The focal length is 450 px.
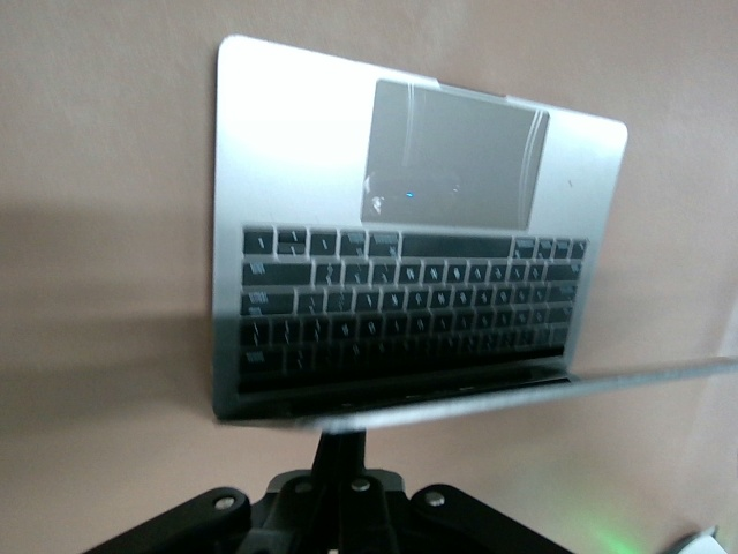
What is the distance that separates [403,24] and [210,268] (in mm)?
180

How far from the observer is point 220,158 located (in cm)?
23.5

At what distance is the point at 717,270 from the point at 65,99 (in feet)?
1.951

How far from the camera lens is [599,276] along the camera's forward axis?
0.396 metres

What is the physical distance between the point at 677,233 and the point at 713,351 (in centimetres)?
19.8

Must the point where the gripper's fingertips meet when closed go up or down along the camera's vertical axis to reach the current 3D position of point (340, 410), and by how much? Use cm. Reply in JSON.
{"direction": "down", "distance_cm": 2.6}

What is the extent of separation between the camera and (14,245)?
21.0 cm

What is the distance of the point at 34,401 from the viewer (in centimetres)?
23.3

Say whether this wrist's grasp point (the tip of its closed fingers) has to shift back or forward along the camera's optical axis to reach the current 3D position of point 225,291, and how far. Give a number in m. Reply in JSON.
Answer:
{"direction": "forward", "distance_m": 0.093}

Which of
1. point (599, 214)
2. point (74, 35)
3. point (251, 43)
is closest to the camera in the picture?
point (74, 35)

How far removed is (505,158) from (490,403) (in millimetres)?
200

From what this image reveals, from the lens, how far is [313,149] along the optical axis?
0.836ft

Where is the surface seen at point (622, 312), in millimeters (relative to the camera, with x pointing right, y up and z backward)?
(240, -29, -428)

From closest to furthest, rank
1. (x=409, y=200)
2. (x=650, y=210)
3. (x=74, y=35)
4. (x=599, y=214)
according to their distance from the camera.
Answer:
(x=74, y=35), (x=409, y=200), (x=599, y=214), (x=650, y=210)

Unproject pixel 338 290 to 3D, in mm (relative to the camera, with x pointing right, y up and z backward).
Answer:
(-22, -5, -287)

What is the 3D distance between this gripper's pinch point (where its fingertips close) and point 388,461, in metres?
0.204

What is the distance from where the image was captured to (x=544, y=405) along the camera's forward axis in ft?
1.367

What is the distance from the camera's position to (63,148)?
20.8 centimetres

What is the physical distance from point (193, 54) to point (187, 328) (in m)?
0.145

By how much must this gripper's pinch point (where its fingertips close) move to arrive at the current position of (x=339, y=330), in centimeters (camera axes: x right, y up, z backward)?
(-1.1, 3.0, -13.2)

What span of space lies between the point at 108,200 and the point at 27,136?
0.134 ft

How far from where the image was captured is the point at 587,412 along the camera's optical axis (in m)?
0.450

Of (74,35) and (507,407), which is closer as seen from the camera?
(74,35)

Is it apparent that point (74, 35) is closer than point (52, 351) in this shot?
Yes

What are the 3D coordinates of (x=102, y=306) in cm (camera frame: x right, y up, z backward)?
(-14.3, -1.3, -23.4)

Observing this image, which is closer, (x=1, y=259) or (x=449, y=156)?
(x=1, y=259)

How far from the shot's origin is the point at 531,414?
41.1 centimetres
